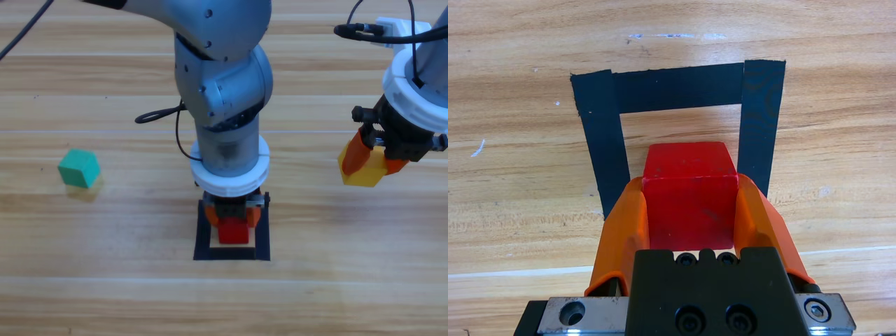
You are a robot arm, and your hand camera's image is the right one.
Input: In this picture, how far from the camera is the black tape square @ x=605, y=147 (centimeters)? No need to be exact.
Output: Around 15 cm.
Input: In this picture, how far from the camera is the red cube @ x=689, y=192 (centimeters)? No need to be exact.
Output: Around 12 cm.
Input: In this picture, how far from the camera is the spot at pixel x=566, y=188 (centimeters)? No need to be exact.
Output: Around 16 cm.
Input: In this picture, how far from the camera is the spot at pixel x=742, y=90 (centimeters)? No need to be exact.
Output: Around 14 cm.
Input: In this picture, how far from the camera is the spot at pixel x=588, y=88 (centimeters)? No need to be exact.
Output: Around 13 cm.
